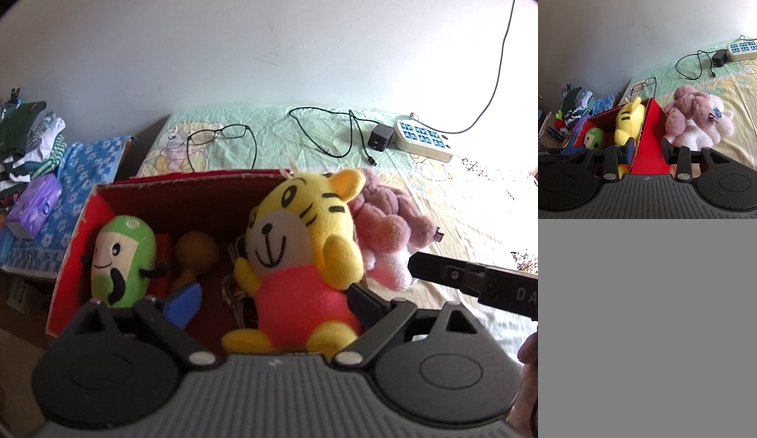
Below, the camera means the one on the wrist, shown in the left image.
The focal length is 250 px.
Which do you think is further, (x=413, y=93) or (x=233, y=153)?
(x=413, y=93)

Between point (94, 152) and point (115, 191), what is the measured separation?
422 mm

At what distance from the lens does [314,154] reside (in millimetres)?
491

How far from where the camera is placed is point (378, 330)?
73 mm

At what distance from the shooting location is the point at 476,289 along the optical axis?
0.321ft

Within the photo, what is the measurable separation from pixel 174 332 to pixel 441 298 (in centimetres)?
37.4

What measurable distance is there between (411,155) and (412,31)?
33.7 centimetres

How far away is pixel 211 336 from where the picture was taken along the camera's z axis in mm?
271

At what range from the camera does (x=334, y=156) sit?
48.6cm

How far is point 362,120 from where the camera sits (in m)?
0.584

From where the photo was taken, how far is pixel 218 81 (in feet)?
1.793

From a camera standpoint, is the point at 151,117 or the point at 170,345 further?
the point at 151,117

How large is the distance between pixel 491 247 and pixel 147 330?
550mm

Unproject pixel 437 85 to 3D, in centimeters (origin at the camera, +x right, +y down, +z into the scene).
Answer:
(46.6, -40.5, 53.7)

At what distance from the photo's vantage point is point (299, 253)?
0.198 metres

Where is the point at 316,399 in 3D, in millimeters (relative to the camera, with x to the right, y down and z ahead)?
(8, 37, 44)

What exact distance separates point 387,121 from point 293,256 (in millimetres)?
572

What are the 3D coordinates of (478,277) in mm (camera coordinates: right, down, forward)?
(105, 27, 97)

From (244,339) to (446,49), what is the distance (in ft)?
2.606

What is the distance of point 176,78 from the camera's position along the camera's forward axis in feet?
1.716

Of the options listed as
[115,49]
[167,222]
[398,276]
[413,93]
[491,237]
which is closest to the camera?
[398,276]

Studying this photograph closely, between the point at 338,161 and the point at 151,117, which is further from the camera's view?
the point at 151,117

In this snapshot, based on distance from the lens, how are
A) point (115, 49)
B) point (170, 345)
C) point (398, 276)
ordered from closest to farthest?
point (170, 345) < point (398, 276) < point (115, 49)
